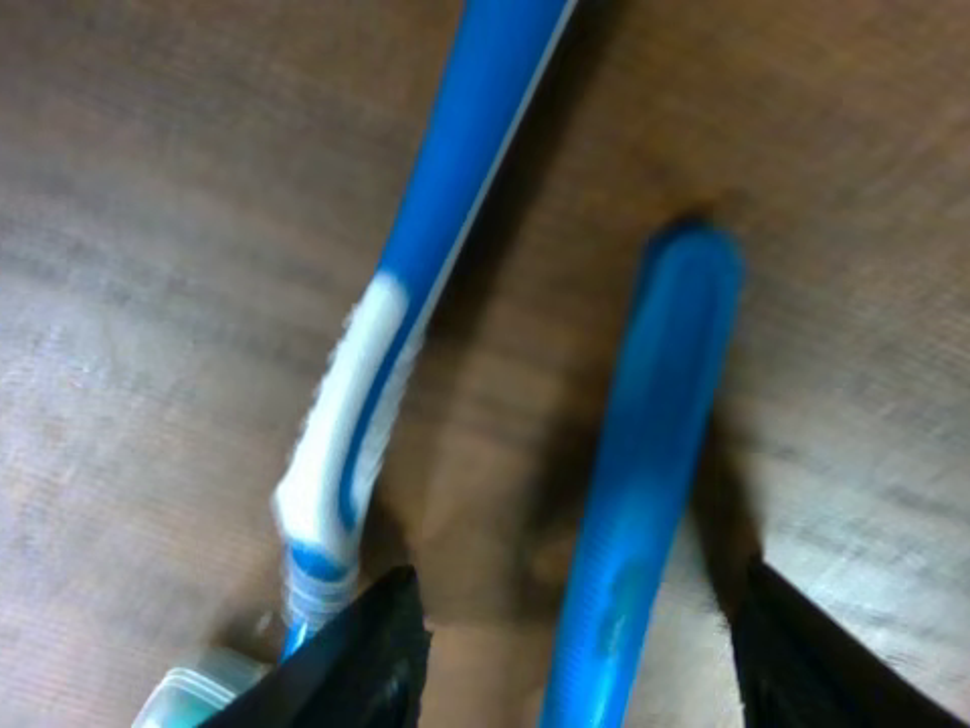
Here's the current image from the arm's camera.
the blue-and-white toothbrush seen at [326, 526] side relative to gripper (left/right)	left
